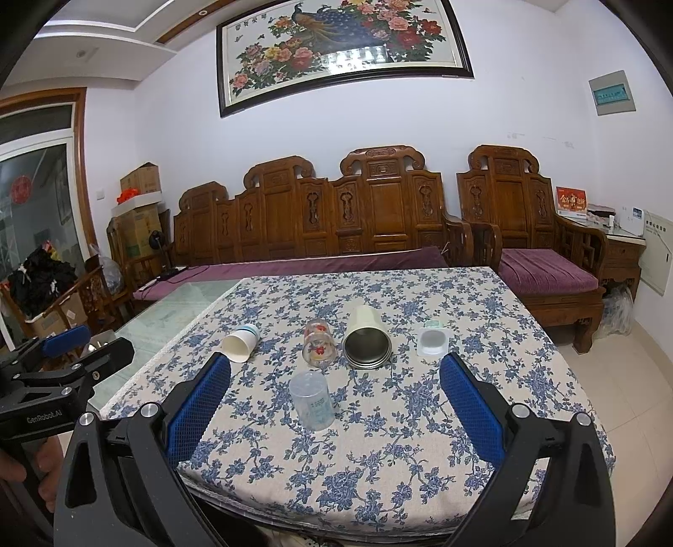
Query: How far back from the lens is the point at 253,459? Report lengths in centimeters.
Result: Roughly 30.6 cm from the viewpoint.
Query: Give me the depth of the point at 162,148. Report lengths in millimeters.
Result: I'd estimate 1756 mm.
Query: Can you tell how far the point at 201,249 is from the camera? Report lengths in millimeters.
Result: I'd estimate 1879 mm.
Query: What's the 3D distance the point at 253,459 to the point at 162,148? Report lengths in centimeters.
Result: My estimate is 255.9 cm.
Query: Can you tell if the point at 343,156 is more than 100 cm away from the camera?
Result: Yes.
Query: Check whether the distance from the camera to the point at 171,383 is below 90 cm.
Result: Yes.
